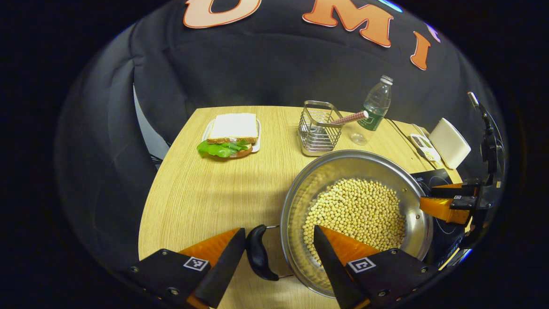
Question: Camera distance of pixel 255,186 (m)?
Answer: I'd estimate 0.24 m.

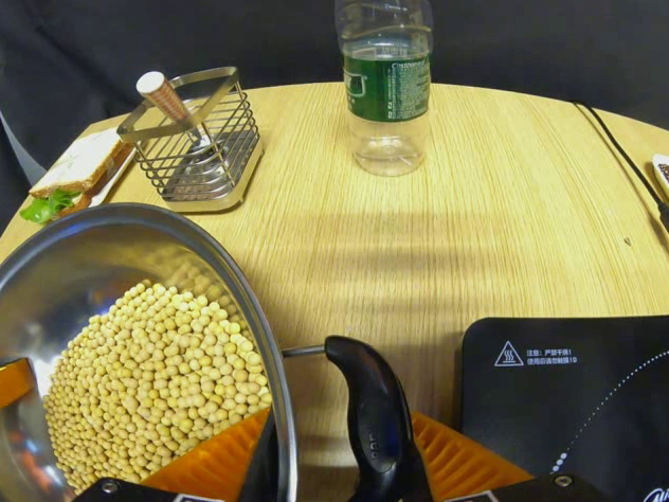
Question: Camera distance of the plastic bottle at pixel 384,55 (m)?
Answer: I'd estimate 0.18 m.

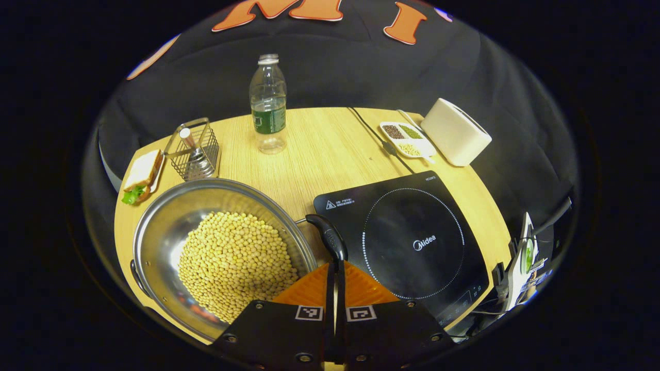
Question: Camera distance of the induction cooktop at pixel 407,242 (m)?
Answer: I'd estimate 0.19 m.

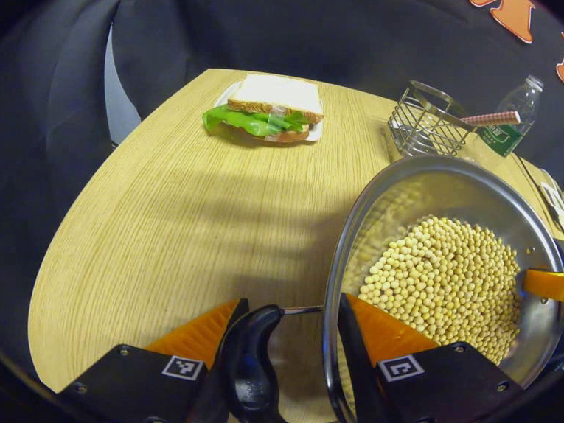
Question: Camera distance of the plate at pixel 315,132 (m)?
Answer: I'd estimate 0.24 m.

